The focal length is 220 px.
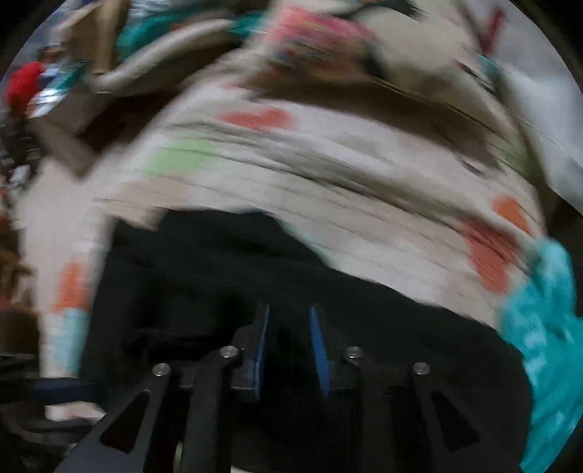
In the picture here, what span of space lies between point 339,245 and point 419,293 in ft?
0.276

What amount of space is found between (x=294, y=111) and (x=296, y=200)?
5.47 inches

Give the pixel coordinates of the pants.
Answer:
(218, 277)

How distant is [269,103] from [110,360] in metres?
0.327

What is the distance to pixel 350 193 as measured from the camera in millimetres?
201

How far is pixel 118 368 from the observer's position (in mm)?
104

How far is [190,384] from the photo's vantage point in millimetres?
62

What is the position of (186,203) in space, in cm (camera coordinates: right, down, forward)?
(-10.0, -4.6, 19.9)

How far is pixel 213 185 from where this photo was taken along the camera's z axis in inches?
8.19

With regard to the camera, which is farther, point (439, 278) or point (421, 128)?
point (421, 128)

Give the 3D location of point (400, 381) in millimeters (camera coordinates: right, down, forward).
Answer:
(41, 48, 64)

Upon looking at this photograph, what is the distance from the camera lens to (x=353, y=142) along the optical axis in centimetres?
22.6

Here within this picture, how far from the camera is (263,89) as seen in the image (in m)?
0.253

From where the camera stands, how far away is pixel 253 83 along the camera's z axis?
0.237 metres

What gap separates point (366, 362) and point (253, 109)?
298 millimetres

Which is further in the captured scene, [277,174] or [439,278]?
[277,174]

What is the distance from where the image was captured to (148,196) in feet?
0.662

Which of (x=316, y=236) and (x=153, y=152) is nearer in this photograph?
(x=316, y=236)
